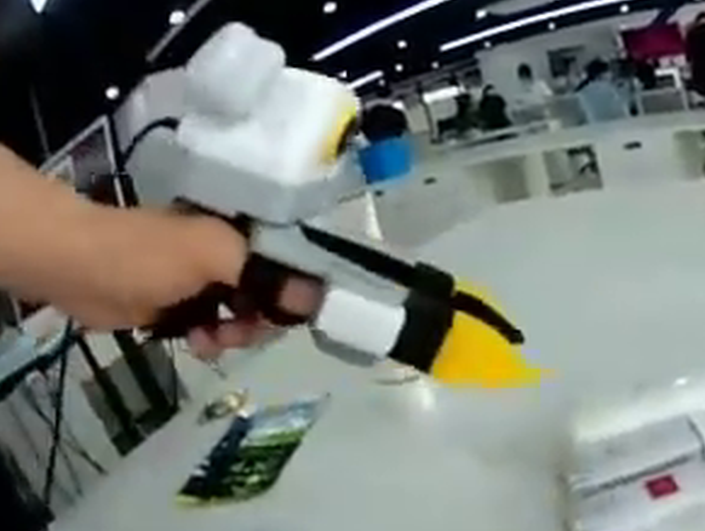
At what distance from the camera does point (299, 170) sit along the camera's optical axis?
0.194 m

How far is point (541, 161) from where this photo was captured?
339.1 cm

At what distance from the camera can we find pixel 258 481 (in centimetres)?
39.7

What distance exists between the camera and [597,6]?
175.67 inches

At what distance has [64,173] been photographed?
2.453 ft

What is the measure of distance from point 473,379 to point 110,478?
1.711ft

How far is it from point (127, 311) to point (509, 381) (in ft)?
0.562

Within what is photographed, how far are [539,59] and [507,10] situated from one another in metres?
0.650

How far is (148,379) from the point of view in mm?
894

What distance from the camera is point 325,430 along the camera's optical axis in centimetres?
44.2

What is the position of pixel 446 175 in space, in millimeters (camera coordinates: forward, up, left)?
(2917, 531, -533)

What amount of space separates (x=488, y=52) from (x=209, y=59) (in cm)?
554.6

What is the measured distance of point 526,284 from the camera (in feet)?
1.981

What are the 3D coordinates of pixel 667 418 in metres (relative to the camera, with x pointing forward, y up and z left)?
(0.237, -0.083, -0.176)

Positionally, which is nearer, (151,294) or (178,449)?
(151,294)

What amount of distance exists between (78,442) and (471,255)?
163.1 centimetres

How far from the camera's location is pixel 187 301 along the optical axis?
0.780 ft

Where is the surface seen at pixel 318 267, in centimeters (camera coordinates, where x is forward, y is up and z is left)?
(19.7, -0.1, 1.3)

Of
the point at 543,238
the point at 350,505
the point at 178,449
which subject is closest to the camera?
the point at 350,505

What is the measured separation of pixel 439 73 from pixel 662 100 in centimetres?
257.2

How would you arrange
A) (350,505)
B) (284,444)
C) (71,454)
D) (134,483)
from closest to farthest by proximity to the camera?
(350,505) → (284,444) → (134,483) → (71,454)

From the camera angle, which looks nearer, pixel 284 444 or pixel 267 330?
pixel 267 330

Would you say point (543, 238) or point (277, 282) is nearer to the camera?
point (277, 282)
